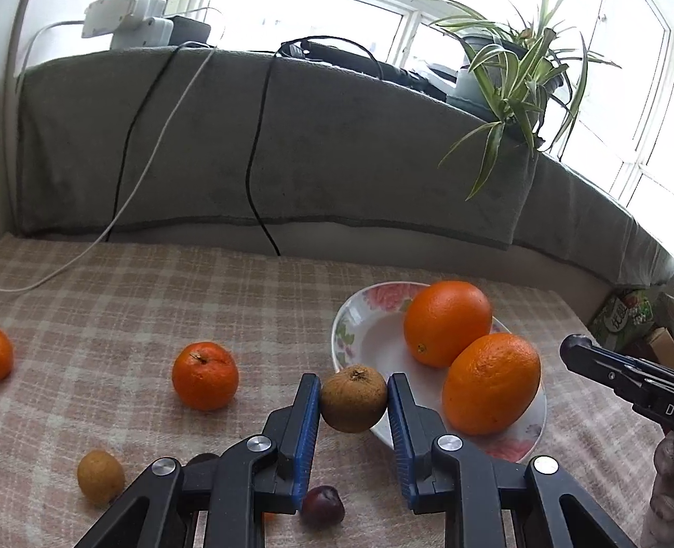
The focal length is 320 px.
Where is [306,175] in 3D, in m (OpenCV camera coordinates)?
(-0.033, -0.102, 0.322)

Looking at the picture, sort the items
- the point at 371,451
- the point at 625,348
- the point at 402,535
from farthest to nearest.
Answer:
the point at 625,348 > the point at 371,451 > the point at 402,535

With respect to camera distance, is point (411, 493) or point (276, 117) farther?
point (276, 117)

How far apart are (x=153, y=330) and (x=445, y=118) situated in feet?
1.133

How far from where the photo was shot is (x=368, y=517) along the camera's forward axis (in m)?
0.137

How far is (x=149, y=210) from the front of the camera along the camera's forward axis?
0.983ft

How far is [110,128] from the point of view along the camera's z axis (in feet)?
0.782

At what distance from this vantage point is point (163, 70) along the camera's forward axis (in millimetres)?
224

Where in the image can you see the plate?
[360, 330]

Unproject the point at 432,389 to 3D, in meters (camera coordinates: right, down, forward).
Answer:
(0.072, 0.086, 0.223)

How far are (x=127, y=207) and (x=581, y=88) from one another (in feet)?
1.718

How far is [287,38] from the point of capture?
0.839 meters

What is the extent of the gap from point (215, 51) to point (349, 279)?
0.879ft

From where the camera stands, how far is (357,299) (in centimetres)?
24.3

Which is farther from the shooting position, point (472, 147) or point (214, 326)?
point (472, 147)

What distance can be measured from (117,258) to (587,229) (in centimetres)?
68.4

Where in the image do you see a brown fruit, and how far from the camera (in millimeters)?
(353, 405), 103 millimeters

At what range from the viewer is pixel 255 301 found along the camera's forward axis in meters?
0.263

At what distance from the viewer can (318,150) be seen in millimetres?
309
